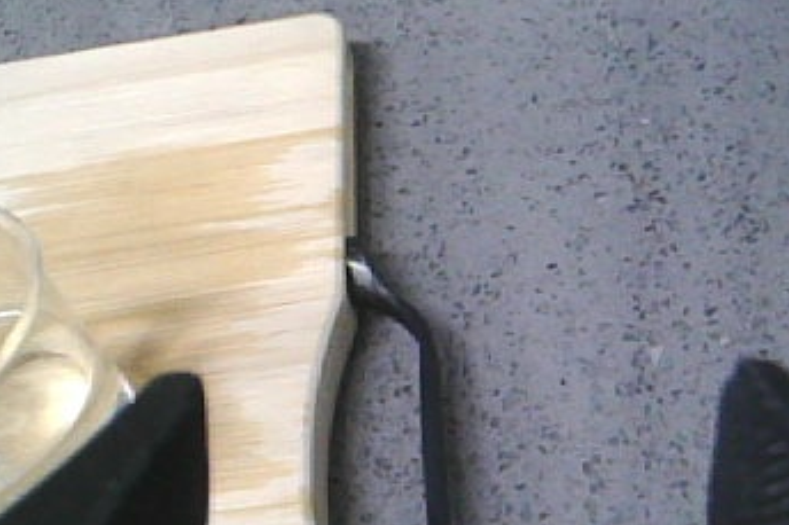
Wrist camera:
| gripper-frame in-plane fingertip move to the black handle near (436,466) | left: 0.7 centimetres and down: 7.7 centimetres |
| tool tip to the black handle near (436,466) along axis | 9.9 centimetres |
